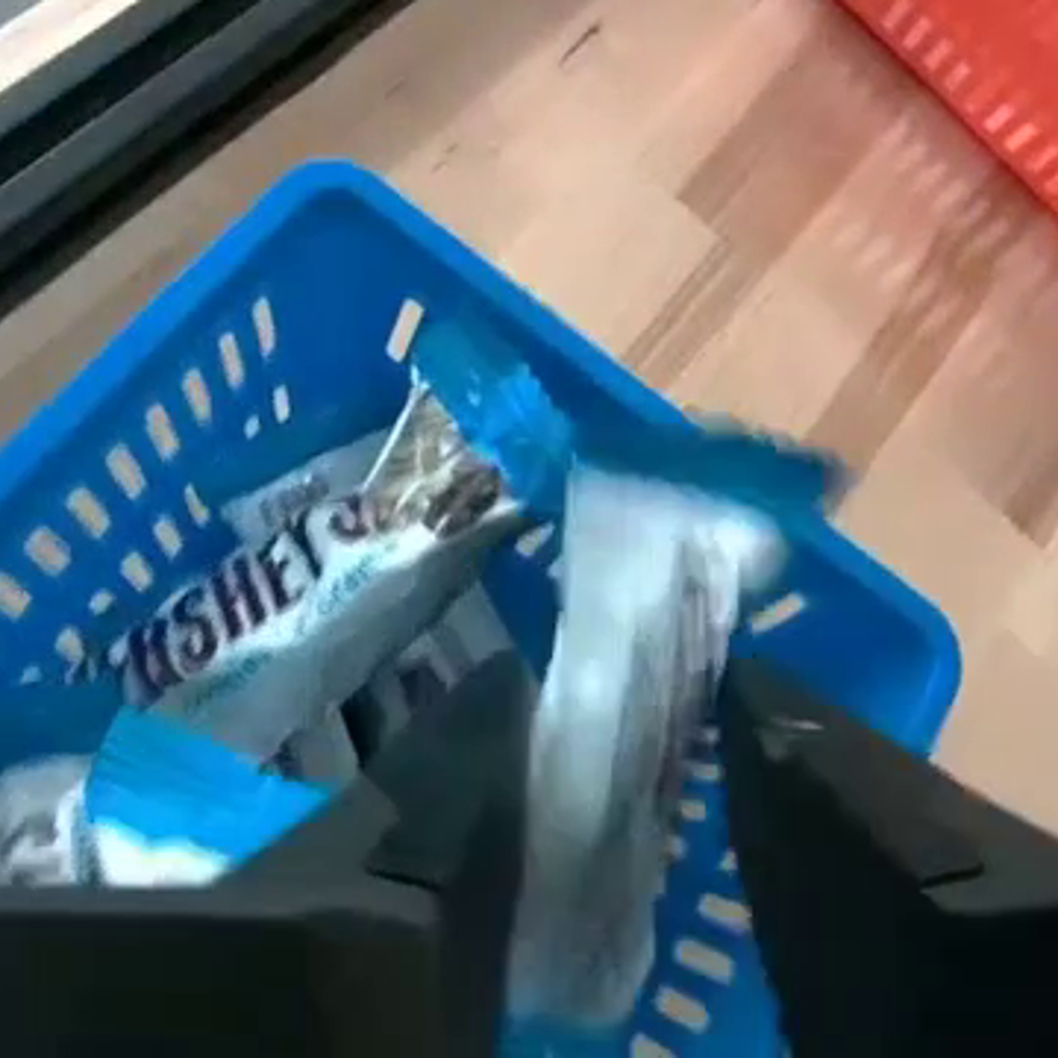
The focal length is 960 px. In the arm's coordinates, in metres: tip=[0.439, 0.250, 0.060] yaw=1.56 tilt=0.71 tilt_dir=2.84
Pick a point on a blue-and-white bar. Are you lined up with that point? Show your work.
Blue-and-white bar: at (618, 662)
Where the gripper would land if lowered straight down: (634, 702)
Gap right in the picture: about -0.003 m
Gap up in the picture: about 0.003 m
Picture right, in the arm's axes = (cos(yaw), sin(yaw)) = (cos(1.56), sin(1.56)) = (0.011, 1.000)
Picture up, in the arm's axes = (-sin(yaw), cos(yaw)) = (-1.000, 0.011)
Move = gap right * picture right + gap up * picture up = -0.003 * (0.011, 1.000) + 0.003 * (-1.000, 0.011) = (-0.003, -0.003) m
New position = tip + move = (0.439, 0.250) + (-0.003, -0.003) = (0.436, 0.247) m
Length of the move = sqrt((-0.003)^2 + (-0.003)^2) = 0.004 m
Lined up (within 0.02 m)? 0.004 < 0.02, so yes
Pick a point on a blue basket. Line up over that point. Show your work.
Blue basket: at (42, 559)
Where the gripper would land if lowered straight down: (634, 702)
Gap right in the picture: about -0.069 m
Gap up in the picture: about 0.017 m
Picture right, in the arm's axes = (cos(yaw), sin(yaw)) = (cos(1.56), sin(1.56)) = (0.011, 1.000)
Picture up, in the arm's axes = (-sin(yaw), cos(yaw)) = (-1.000, 0.011)
Move = gap right * picture right + gap up * picture up = -0.069 * (0.011, 1.000) + 0.017 * (-1.000, 0.011) = (-0.018, -0.069) m
New position = tip + move = (0.439, 0.250) + (-0.018, -0.069) = (0.421, 0.181) m
Length of the move = sqrt((-0.018)^2 + (-0.069)^2) = 0.071 m
Already lined up (within 0.02 m)? 0.071 >= 0.02, so no
